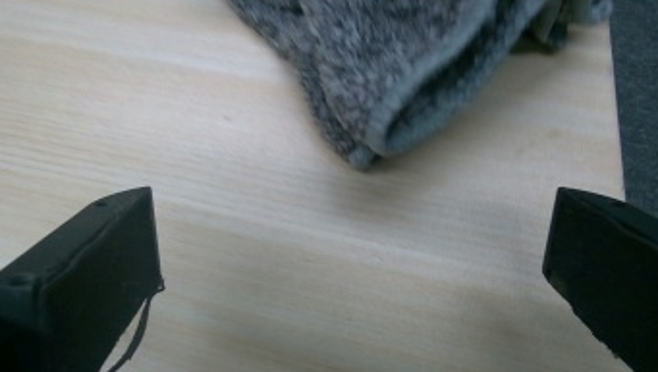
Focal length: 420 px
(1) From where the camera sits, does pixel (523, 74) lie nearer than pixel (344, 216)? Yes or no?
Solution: no
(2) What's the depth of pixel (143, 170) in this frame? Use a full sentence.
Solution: The z-distance from the camera to pixel (143, 170) is 13.0 centimetres.
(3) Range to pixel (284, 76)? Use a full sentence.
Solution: Pixel (284, 76) is at a depth of 14.5 centimetres.
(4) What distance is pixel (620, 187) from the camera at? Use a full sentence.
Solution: Looking through the camera, pixel (620, 187) is about 12.5 centimetres away.
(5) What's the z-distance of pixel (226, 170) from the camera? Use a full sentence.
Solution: In this image, the depth of pixel (226, 170) is roughly 12.9 centimetres.
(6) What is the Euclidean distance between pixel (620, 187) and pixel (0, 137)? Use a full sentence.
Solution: Between pixel (620, 187) and pixel (0, 137), the distance is 19.6 centimetres.
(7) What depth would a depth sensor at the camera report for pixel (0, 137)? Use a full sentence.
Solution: The distance from the camera to pixel (0, 137) is 13.6 centimetres.
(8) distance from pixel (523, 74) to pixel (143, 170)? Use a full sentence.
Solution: The Euclidean distance from pixel (523, 74) to pixel (143, 170) measures 12.9 centimetres.
